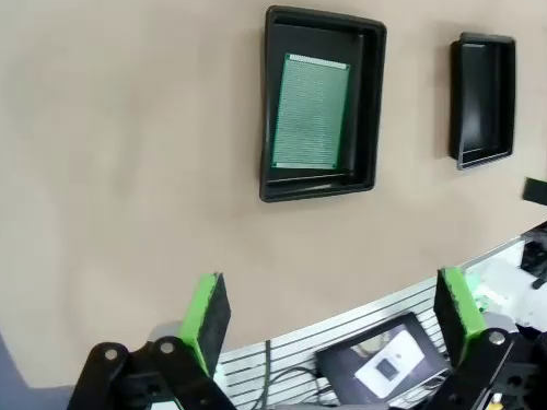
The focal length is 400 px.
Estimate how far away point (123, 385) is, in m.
0.085
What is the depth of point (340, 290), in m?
0.497
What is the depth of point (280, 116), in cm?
40.2
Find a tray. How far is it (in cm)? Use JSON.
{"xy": [323, 57], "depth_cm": 41.3}
